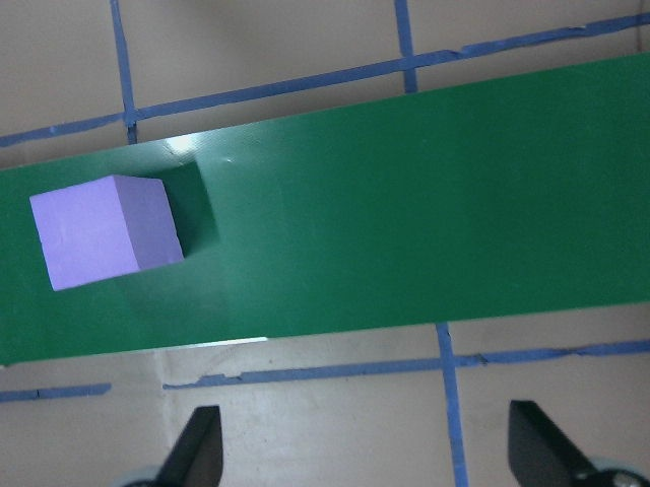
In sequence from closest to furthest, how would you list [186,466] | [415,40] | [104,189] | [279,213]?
1. [186,466]
2. [104,189]
3. [279,213]
4. [415,40]

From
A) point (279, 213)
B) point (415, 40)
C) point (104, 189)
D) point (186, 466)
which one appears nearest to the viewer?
point (186, 466)

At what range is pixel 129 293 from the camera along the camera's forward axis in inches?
13.58

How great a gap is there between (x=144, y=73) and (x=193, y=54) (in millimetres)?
48

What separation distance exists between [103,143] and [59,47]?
0.321 feet

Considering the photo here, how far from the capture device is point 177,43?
405mm

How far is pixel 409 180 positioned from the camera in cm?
30.7

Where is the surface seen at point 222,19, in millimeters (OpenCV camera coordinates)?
(-90, -189, 397)

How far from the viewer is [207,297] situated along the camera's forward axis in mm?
334

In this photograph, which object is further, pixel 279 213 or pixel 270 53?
pixel 270 53

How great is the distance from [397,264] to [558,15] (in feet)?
0.75

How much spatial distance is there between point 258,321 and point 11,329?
20.1 cm

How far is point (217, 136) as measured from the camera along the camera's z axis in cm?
32.8

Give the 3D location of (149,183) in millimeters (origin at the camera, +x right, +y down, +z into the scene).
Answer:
(-122, -41, 320)

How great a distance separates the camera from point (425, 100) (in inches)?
11.96

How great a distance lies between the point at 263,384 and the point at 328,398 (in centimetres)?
5.8

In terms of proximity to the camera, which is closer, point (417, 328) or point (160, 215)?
point (160, 215)

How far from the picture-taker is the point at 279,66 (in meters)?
0.39

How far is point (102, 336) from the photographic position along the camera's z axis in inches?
13.79

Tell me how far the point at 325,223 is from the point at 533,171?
0.447 ft

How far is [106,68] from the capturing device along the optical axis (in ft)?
1.37

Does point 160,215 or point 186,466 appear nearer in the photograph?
point 186,466

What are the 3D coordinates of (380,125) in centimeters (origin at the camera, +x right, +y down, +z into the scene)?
(3.4, -7.7, 30.9)
